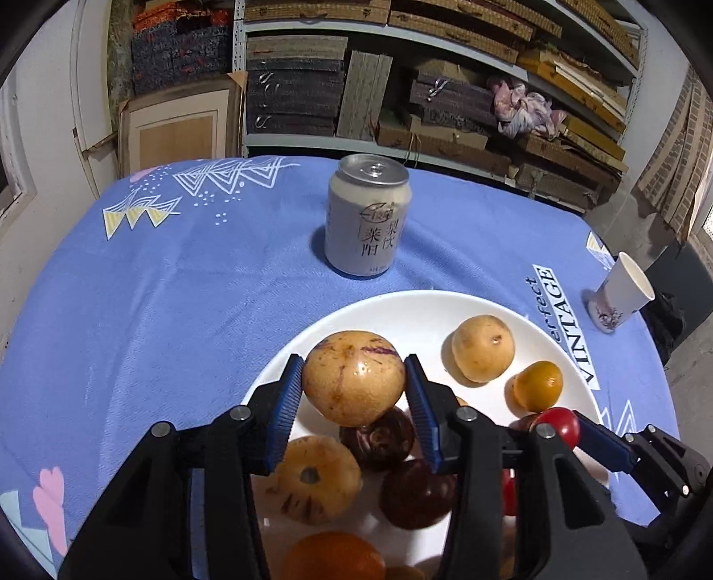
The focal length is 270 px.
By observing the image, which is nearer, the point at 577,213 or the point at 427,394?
the point at 427,394

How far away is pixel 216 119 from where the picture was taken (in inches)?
31.80

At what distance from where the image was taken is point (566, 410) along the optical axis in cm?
10.9

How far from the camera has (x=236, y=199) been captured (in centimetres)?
28.8

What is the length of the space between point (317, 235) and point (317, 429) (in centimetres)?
18.3

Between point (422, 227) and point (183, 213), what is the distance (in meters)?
0.272

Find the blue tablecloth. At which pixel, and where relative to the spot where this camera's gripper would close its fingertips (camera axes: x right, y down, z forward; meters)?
[178, 286], offset (-0.150, -0.041, 0.074)

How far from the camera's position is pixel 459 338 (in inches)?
6.68

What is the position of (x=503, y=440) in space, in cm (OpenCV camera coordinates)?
(4.7, 4.5, 6.7)

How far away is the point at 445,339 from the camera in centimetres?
18.9

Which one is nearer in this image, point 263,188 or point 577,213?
point 263,188

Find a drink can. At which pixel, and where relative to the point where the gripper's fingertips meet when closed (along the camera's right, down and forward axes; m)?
[368, 217], offset (0.012, -0.089, 0.058)

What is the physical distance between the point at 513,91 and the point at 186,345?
135.4 centimetres

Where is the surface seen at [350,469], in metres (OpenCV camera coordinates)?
(-0.001, 0.081, 0.109)

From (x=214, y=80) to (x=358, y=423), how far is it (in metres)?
1.194

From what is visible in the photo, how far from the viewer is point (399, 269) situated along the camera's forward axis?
9.92 inches

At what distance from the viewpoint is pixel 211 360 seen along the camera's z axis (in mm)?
170

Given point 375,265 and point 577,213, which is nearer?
point 375,265

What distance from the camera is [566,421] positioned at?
0.340 feet
